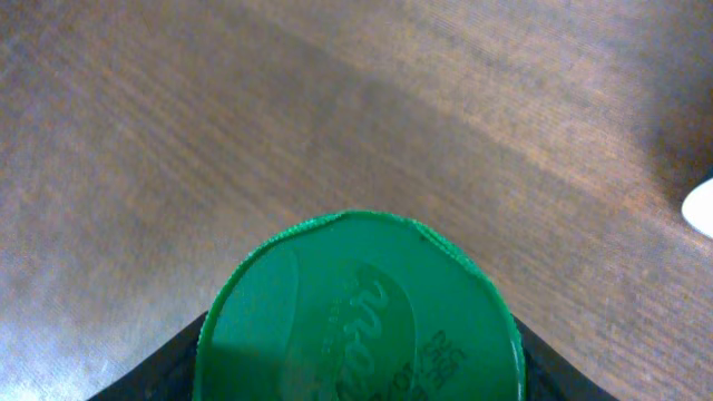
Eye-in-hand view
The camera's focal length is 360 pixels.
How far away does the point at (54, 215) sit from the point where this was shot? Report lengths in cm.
18.9 centimeters.
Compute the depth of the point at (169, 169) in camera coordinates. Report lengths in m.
0.189 meters.
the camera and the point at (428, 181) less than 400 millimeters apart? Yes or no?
Yes.
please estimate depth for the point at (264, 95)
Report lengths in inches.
7.7 inches.
